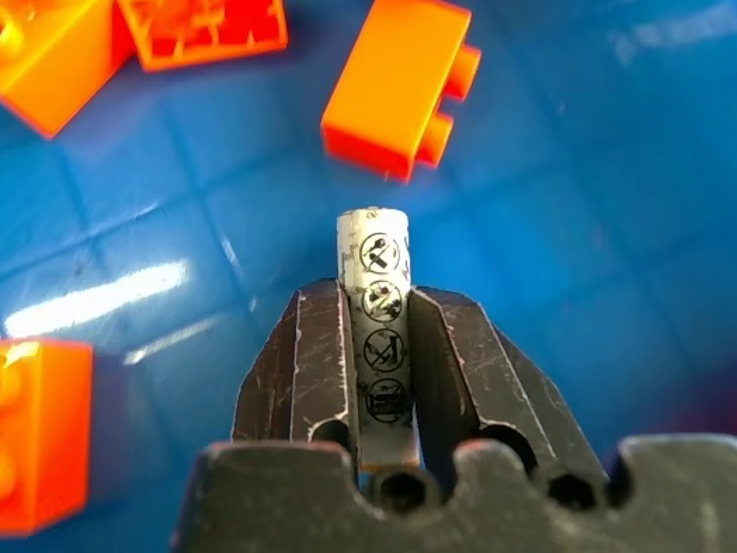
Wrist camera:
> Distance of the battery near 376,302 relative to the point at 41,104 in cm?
7.8
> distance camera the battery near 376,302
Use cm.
10.2
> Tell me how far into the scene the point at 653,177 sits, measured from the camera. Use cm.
11.8
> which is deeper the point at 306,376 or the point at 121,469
point at 121,469
